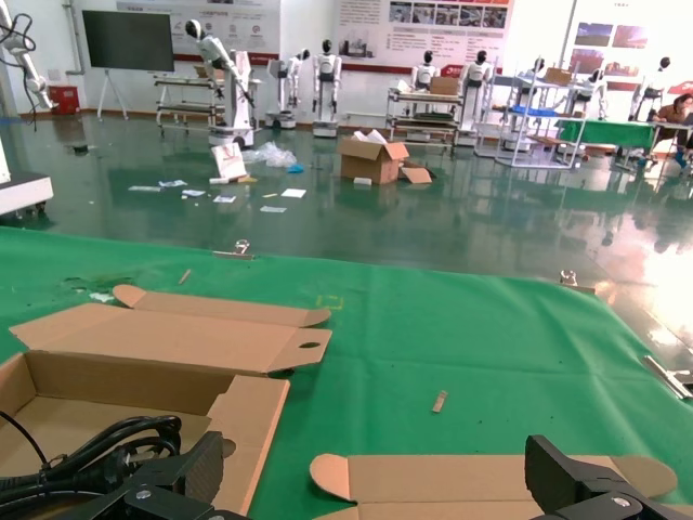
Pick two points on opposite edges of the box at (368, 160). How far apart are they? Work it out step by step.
Real size ≈ 56.5 cm
Opposite edges: (341, 158), (398, 164)
Apparent size = √((398 − 341)² + (164 − 158)²) = 57 px
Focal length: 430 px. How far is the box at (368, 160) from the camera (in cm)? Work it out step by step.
Depth = focal length × real size ÷ apparent size = 430 × 56.5 ÷ 57 = 426.2 cm
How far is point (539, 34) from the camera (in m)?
5.12
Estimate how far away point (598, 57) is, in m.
5.09
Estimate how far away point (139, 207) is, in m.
3.15
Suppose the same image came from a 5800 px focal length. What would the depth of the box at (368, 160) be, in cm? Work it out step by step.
Depth = focal length × real size ÷ apparent size = 5800 × 56.5 ÷ 57 = 5749.1 cm
